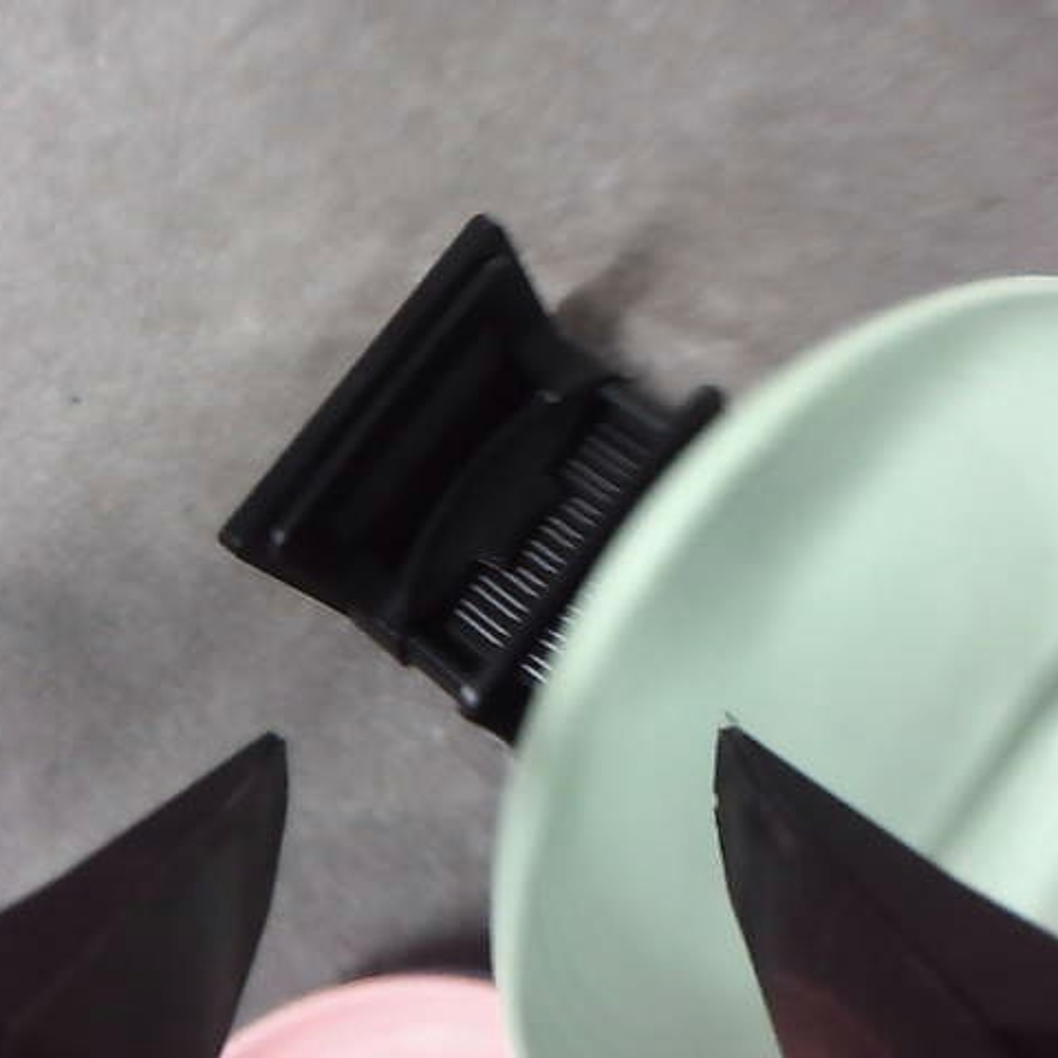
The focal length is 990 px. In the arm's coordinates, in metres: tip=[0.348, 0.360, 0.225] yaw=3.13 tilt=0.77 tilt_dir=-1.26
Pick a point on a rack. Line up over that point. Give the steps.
Rack: at (413, 505)
Spot straight below the gripper: (560, 788)
Offset right in the picture ≈ -0.070 m
Offset up in the picture ≈ 0.095 m
Picture right, in the arm's axes = (cos(yaw), sin(yaw)) = (cos(3.13), sin(3.13)) = (-1.000, 0.012)
Picture up, in the arm's axes = (-sin(yaw), cos(yaw)) = (-0.012, -1.000)
Move = offset right × picture right + offset up × picture up = -0.070 × (-1.000, 0.012) + 0.095 × (-0.012, -1.000) = (0.069, -0.096) m
Target = tip + move = (0.348, 0.360) + (0.069, -0.096) = (0.417, 0.264) m
Distance to move = √(0.069² + (-0.096)²) = 0.118 m
Lined up already (within 0.02 m)? 0.118 ≥ 0.02, so no
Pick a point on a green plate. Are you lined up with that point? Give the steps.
Green plate: at (876, 662)
Spot straight below the gripper: (560, 788)
Offset right in the picture ≈ 0.054 m
Offset up in the picture ≈ 0.034 m
Picture right, in the arm's axes = (cos(yaw), sin(yaw)) = (cos(3.13), sin(3.13)) = (-1.000, 0.012)
Picture up, in the arm's axes = (-sin(yaw), cos(yaw)) = (-0.012, -1.000)
Move = offset right × picture right + offset up × picture up = 0.054 × (-1.000, 0.012) + 0.034 × (-0.012, -1.000) = (-0.054, -0.033) m
Target = tip + move = (0.348, 0.360) + (-0.054, -0.033) = (0.294, 0.327) m
Distance to move = √((-0.054)² + (-0.033)²) = 0.063 m
Lined up (within 0.02 m)? 0.063 ≥ 0.02, so no
